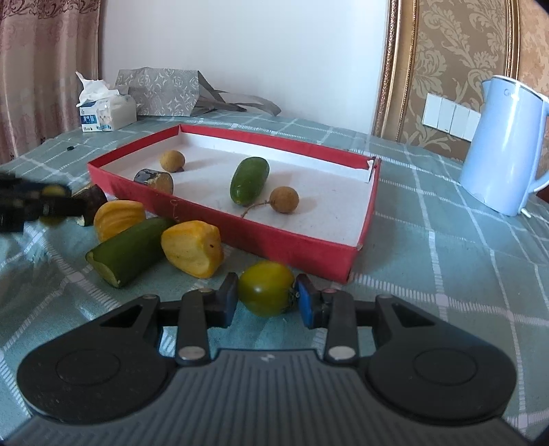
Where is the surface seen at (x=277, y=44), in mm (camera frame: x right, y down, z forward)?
(35, -540, 672)

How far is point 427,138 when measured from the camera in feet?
1.88

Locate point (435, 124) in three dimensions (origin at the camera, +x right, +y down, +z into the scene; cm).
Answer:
(45.3, -24.8, 54.0)

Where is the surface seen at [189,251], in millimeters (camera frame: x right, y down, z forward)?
(-48, 22, 156)

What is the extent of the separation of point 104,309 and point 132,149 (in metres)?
0.25

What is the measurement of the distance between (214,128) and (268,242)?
0.27 m

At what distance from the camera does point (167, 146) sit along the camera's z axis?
37.9cm

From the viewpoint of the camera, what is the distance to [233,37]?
70.0cm

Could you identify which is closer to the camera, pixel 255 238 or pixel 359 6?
pixel 255 238

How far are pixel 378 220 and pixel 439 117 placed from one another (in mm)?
513

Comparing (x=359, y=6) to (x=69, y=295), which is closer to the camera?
(x=69, y=295)

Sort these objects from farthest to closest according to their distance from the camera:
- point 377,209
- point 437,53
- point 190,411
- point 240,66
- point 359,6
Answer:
point 240,66
point 359,6
point 437,53
point 377,209
point 190,411

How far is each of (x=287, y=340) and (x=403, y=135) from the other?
0.65 m

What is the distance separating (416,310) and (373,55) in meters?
0.77

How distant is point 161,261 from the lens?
182mm

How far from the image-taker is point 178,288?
0.16 metres

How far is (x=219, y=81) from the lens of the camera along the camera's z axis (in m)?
0.80

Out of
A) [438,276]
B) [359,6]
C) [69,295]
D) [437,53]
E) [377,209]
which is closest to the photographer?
[69,295]

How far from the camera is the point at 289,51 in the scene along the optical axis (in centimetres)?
67.2

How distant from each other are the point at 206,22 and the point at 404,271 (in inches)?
37.40

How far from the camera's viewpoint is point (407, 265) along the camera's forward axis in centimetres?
19.7

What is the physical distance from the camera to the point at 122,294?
152mm

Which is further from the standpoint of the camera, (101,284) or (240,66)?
(240,66)
